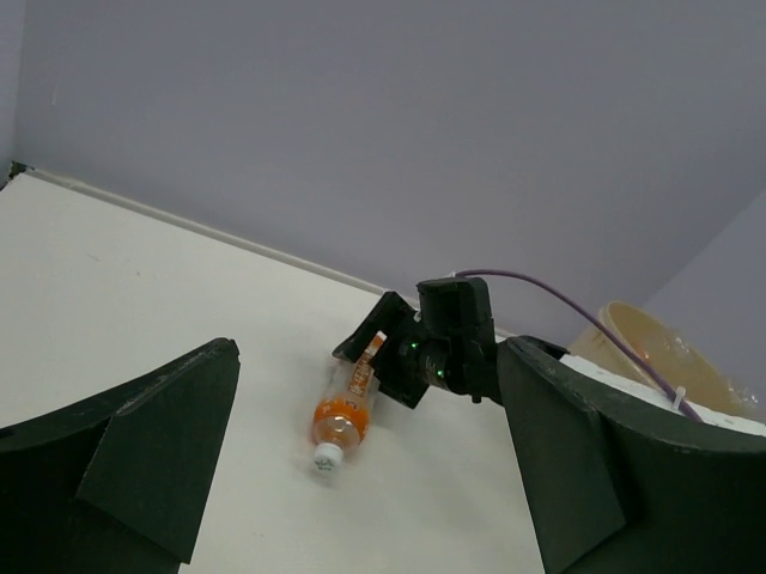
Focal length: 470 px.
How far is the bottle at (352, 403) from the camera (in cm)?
54.7
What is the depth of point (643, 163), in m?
0.806
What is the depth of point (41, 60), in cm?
59.1
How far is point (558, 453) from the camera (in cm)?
10.2
